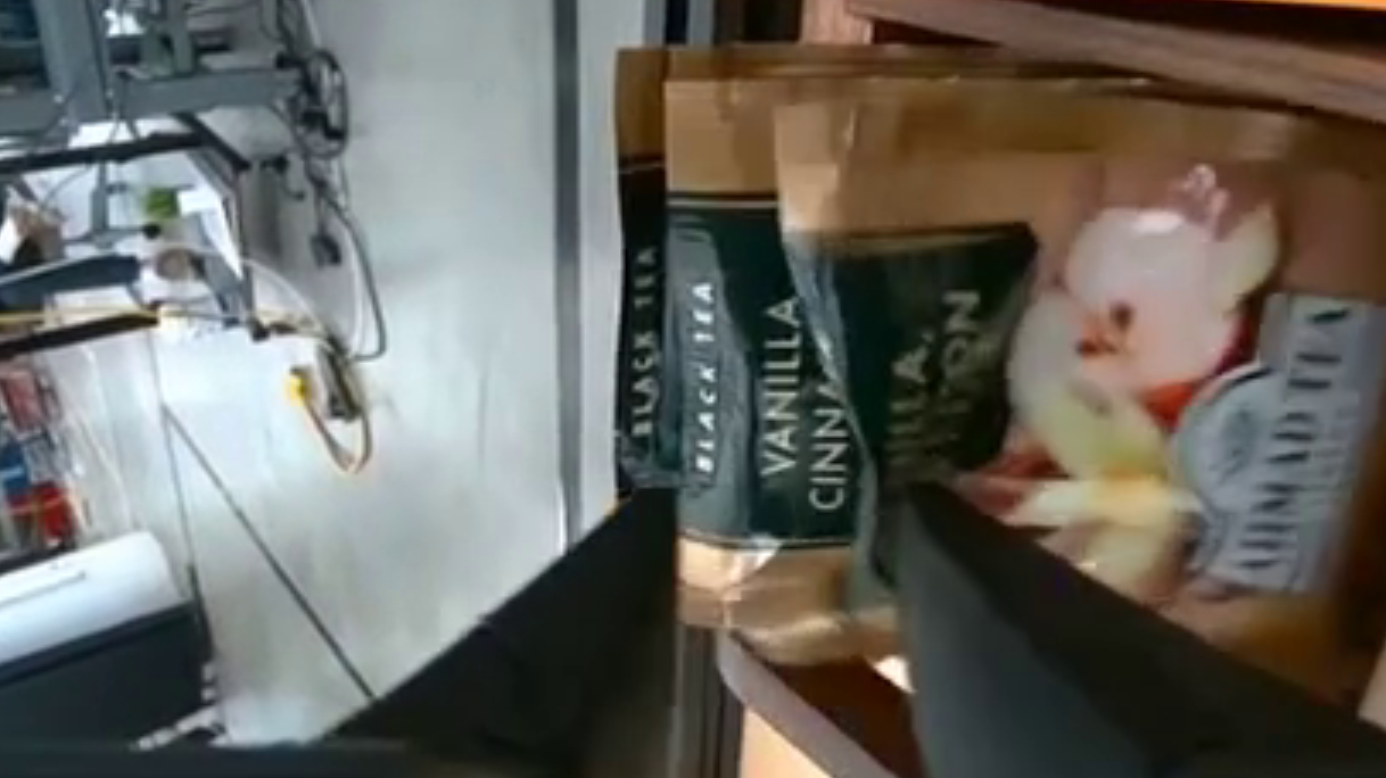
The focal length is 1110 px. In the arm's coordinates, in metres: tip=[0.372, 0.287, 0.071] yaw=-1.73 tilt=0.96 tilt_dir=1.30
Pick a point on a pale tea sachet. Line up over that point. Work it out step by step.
Pale tea sachet: pixel (1046, 421)
Where the gripper would land: (830, 530)
Error right in the image ≈ 0.012 m
Error up in the image ≈ 0.011 m
Image right, in the arm's axes = (cos(yaw), sin(yaw)) = (cos(-1.73), sin(-1.73)) = (-0.159, -0.987)
Image up, in the arm's axes = (-sin(yaw), cos(yaw)) = (0.987, -0.159)
Move = error right * image right + error up * image up = 0.012 * (-0.159, -0.987) + 0.011 * (0.987, -0.159) = (0.009, -0.014) m
New position = tip + move = (0.372, 0.287) + (0.009, -0.014) = (0.381, 0.273) m
Length of the move = sqrt(0.009^2 + (-0.014)^2) = 0.017 m
Already lined up (within 0.02 m)? 0.017 < 0.02, so yes
